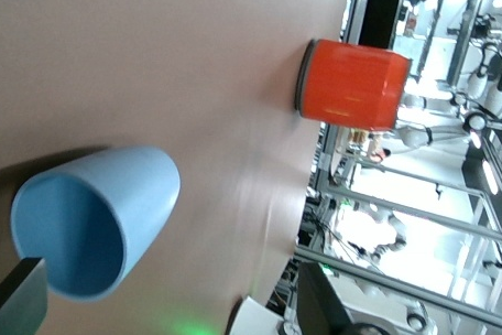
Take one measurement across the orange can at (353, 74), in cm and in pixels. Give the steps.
Real size ≈ 16.8 cm
Edge pixels: (344, 126), (359, 46)
Size in the image = √((359 − 344)² + (126 − 46)²) = 81 px
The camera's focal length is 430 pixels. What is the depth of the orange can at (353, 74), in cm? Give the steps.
Distance from the camera = focal length × real size / size in the image = 430 × 16.8 / 81 = 89.2 cm
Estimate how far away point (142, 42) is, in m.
0.333
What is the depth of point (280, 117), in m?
0.831
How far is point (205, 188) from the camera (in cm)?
53.5
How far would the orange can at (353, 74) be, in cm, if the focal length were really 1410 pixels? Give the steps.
Distance from the camera = focal length × real size / size in the image = 1410 × 16.8 / 81 = 292.4 cm
